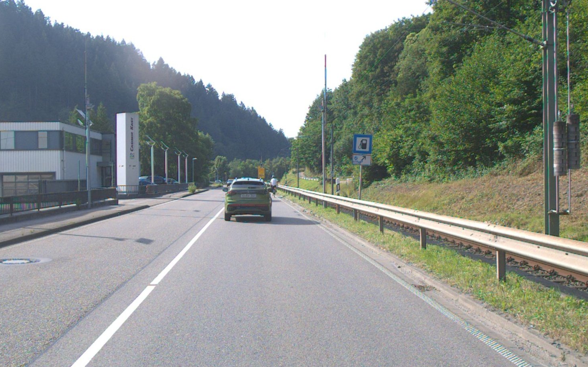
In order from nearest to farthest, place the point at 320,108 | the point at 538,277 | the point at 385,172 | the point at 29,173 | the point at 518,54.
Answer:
the point at 538,277
the point at 320,108
the point at 518,54
the point at 29,173
the point at 385,172

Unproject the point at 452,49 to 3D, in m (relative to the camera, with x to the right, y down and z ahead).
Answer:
(13.26, -10.76, 54.70)

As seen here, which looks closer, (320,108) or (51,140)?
(320,108)

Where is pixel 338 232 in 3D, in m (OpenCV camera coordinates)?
(1.30, 1.37, 19.22)

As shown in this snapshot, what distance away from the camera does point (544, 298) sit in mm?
7836

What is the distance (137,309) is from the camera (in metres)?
7.50

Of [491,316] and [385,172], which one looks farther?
[385,172]

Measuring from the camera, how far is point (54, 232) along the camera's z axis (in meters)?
17.5

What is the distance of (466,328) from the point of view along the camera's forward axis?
270 inches

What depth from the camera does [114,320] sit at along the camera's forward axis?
271 inches

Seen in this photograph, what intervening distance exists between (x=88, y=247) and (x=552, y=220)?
14.3 meters

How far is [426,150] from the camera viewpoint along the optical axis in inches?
2081

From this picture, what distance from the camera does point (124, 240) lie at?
51.0ft

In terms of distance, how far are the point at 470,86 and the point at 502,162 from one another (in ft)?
16.1

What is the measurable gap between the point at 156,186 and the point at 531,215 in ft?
108

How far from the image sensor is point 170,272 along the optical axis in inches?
410

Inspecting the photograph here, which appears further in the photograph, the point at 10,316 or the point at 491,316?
the point at 491,316

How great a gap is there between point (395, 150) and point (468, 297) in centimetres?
5088

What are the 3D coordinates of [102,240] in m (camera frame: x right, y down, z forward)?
(-4.71, 1.33, 15.71)

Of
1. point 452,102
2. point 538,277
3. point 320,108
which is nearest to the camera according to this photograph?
point 538,277

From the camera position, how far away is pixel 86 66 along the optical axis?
2862 cm

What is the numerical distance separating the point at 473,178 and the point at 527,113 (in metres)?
7.37

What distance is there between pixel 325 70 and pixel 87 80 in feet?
35.5
